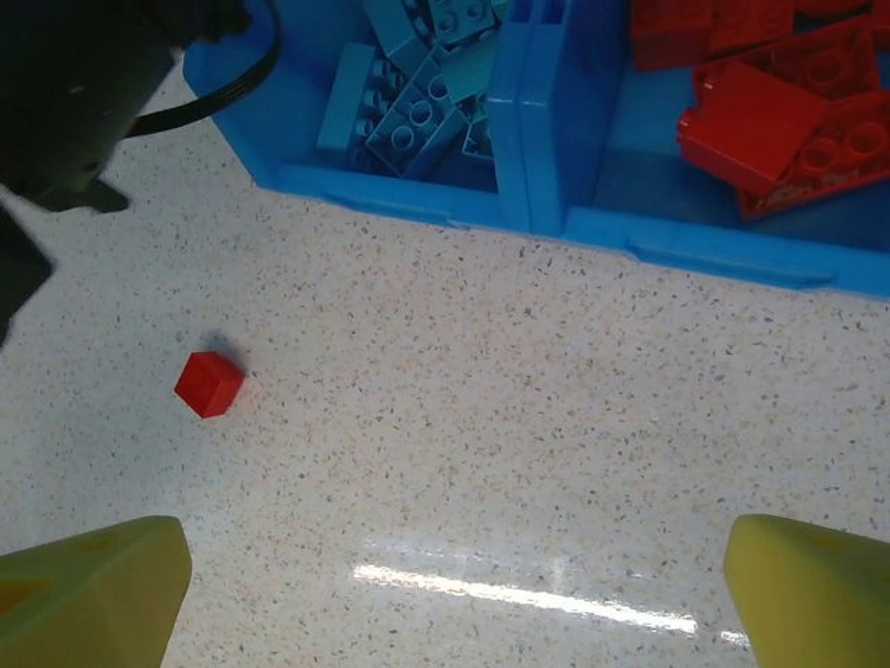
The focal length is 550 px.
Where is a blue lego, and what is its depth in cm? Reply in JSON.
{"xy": [403, 34], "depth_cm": 27.7}
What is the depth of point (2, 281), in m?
0.133
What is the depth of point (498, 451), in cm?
30.1
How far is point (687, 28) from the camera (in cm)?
22.8
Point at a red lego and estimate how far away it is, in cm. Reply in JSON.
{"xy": [209, 386], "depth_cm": 34.7}
